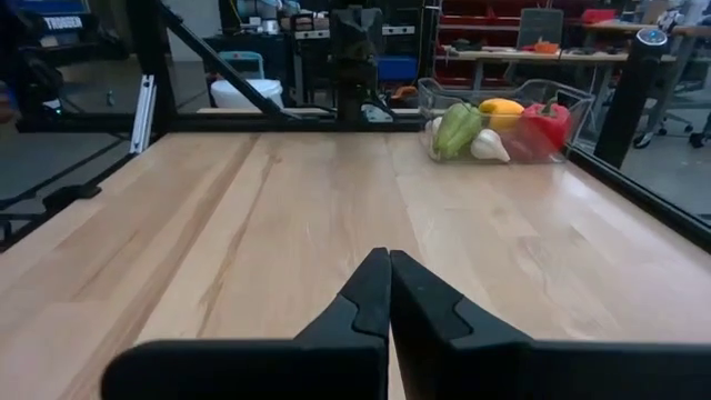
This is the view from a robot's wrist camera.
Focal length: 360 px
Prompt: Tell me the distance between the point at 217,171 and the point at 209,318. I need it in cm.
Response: 30.5

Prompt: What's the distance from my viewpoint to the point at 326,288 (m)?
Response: 0.321

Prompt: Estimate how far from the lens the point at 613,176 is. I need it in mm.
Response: 514

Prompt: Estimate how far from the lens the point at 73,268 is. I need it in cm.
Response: 33.9

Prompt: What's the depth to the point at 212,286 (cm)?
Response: 31.9

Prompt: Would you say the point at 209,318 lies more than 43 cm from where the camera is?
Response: no

